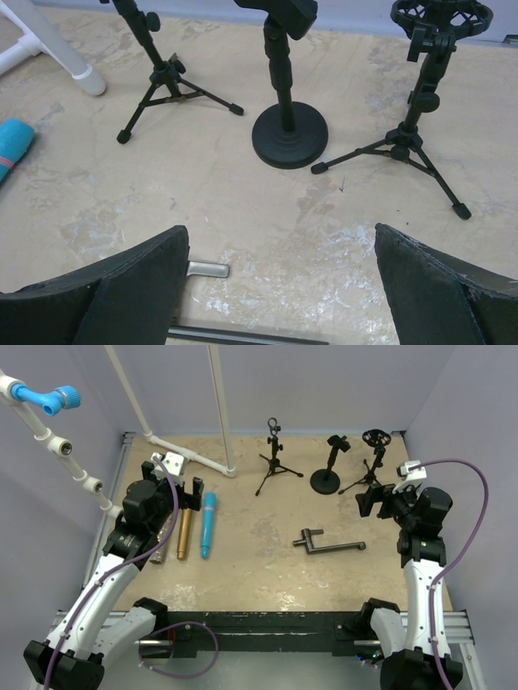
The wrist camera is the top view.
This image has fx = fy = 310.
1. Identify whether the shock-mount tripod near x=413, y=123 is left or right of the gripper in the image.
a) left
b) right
b
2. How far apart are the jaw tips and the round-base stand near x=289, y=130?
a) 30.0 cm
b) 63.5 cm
a
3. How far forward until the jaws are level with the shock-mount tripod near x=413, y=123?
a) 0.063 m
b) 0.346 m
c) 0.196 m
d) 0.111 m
c
